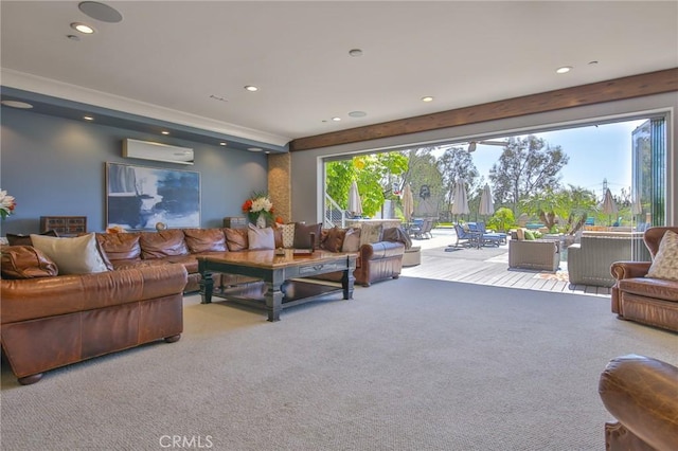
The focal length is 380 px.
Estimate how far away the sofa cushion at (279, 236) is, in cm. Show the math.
Edges: (277, 226), (279, 248)
Actual size: about 38.4 cm
Size in pixels = sqrt((279 - 277)^2 + (248 - 226)^2) = 22 px
Depth = focal length * actual size / size in pixels = 380 * 38.4 / 22 = 663.3 cm
